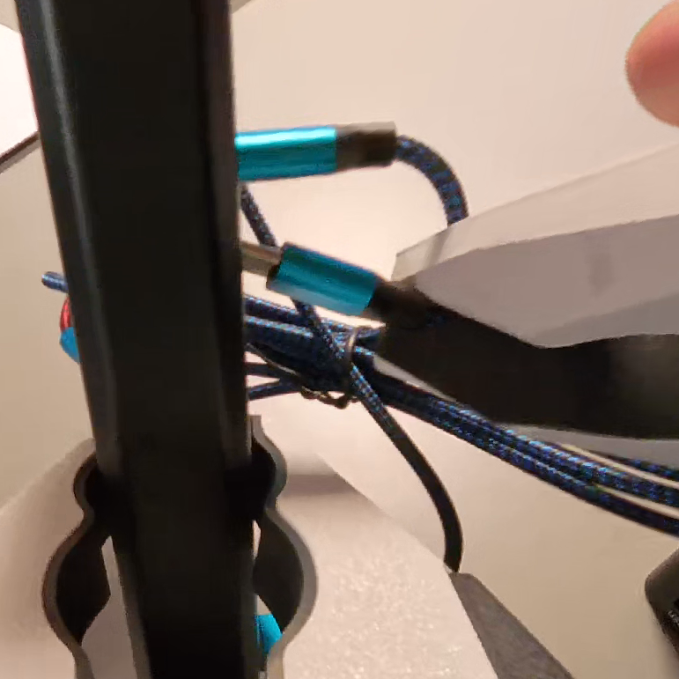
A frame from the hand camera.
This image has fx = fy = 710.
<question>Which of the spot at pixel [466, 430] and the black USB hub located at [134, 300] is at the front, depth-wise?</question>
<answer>black USB hub located at [134, 300]</answer>
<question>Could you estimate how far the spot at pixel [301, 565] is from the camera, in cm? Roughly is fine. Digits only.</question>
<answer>9</answer>
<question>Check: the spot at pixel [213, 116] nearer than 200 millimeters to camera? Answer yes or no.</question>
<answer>yes</answer>
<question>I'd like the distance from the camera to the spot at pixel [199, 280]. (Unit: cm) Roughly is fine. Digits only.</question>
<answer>9</answer>
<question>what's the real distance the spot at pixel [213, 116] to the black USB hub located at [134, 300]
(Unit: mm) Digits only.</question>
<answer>23</answer>
